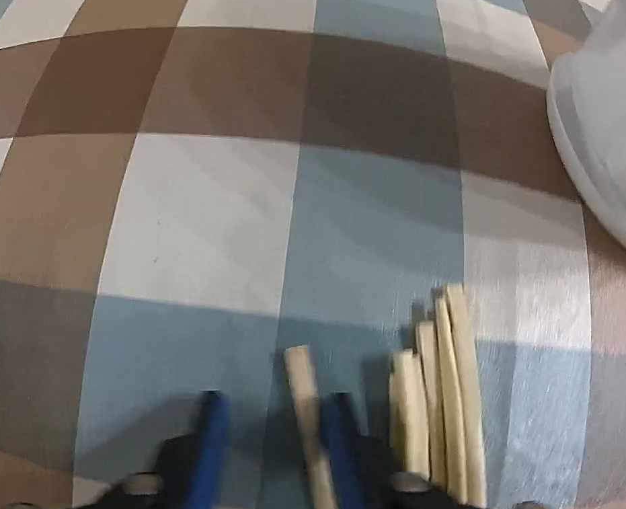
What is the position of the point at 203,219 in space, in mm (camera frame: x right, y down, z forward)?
(-37, -12, 136)

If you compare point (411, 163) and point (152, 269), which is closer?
point (152, 269)

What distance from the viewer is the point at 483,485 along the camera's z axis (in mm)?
113

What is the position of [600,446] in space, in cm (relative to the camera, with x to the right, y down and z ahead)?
(12.0, 7.2, 12.6)

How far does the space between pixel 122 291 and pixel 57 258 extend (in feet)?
0.097

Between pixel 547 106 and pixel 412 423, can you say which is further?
pixel 547 106

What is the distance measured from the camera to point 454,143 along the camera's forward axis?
0.156 metres

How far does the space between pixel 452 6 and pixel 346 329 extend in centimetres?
18.2

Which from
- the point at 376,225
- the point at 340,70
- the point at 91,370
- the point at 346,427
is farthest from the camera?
the point at 340,70

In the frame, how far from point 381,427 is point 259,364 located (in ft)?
0.143

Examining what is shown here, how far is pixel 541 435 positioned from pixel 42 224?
0.658 ft

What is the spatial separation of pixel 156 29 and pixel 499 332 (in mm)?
191

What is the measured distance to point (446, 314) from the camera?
133 millimetres

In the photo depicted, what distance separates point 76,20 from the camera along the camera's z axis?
6.45 inches

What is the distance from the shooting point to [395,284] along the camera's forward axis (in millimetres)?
136

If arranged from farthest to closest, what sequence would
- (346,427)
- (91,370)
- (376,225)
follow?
1. (376,225)
2. (91,370)
3. (346,427)

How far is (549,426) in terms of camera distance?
126 millimetres

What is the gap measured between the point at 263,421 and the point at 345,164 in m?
0.092

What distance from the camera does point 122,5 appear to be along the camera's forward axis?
168 mm

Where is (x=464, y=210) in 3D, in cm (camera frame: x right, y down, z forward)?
(5.7, -1.7, 14.7)

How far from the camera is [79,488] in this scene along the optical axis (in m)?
0.105

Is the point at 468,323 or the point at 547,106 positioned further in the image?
the point at 547,106

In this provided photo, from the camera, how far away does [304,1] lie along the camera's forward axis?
0.575 ft
